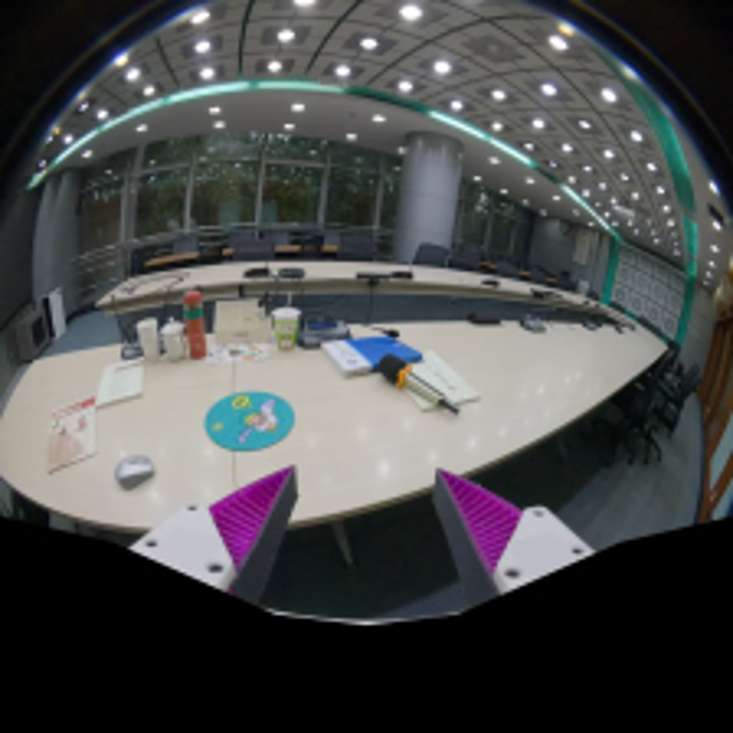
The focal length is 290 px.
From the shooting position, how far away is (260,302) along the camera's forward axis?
3.428 ft

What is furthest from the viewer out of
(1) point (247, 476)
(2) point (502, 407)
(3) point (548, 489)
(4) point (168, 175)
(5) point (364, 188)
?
(5) point (364, 188)

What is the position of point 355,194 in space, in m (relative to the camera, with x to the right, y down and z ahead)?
(-0.251, -3.583, 5.243)

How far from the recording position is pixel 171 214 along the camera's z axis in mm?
3704

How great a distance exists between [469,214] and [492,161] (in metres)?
2.446

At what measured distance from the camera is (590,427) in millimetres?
1856

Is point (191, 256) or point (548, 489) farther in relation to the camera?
point (191, 256)

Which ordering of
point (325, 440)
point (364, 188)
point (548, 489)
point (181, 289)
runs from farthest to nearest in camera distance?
point (364, 188)
point (181, 289)
point (548, 489)
point (325, 440)

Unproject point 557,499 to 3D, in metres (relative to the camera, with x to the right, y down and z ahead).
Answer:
(1.155, 0.807, 1.293)

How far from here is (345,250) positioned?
3711mm

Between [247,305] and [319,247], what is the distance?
8.238 ft

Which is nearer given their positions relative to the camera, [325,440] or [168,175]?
[325,440]

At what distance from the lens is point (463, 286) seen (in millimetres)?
2547

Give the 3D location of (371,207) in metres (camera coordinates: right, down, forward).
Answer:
(0.095, -3.419, 5.547)

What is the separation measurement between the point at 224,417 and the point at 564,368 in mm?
1381

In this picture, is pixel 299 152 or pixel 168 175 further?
pixel 299 152

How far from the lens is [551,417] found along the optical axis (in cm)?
75.9

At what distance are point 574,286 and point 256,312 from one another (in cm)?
735.7

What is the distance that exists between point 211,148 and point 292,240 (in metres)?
2.644

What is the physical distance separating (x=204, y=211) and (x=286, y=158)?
1.838m

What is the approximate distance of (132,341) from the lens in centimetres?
80.6

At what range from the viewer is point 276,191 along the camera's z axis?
454.2cm

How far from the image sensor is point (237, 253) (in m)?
2.717
